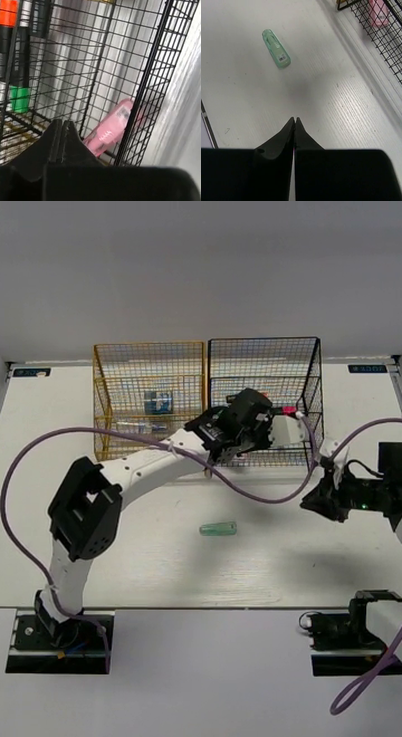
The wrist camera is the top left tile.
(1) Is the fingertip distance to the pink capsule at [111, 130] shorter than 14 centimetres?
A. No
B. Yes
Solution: B.
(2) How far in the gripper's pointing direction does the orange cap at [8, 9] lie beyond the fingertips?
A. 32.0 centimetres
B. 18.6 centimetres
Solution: B.
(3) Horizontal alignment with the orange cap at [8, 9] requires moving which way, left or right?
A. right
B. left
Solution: B.
